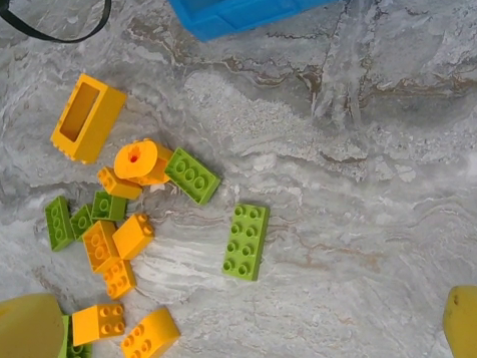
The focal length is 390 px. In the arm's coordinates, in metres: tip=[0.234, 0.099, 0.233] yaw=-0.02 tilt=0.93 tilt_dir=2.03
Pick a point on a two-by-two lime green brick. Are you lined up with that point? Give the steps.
Two-by-two lime green brick: pixel (191, 175)
Where the gripper would land if lowered straight down: (421, 301)
Offset right in the image ≈ -0.195 m
Offset up in the image ≈ 0.122 m
Image right, in the arm's axes = (cos(yaw), sin(yaw)) = (cos(-0.02), sin(-0.02)) = (1.000, -0.020)
Image up, in the arm's axes = (-sin(yaw), cos(yaw)) = (0.020, 1.000)
Move = offset right × image right + offset up × image up = -0.195 × (1.000, -0.020) + 0.122 × (0.020, 1.000) = (-0.193, 0.126) m
New position = tip + move = (0.234, 0.099) + (-0.193, 0.126) = (0.041, 0.225) m
Distance to move = √((-0.193)² + 0.126²) = 0.230 m
Lined up (within 0.02 m)? 0.230 ≥ 0.02, so no
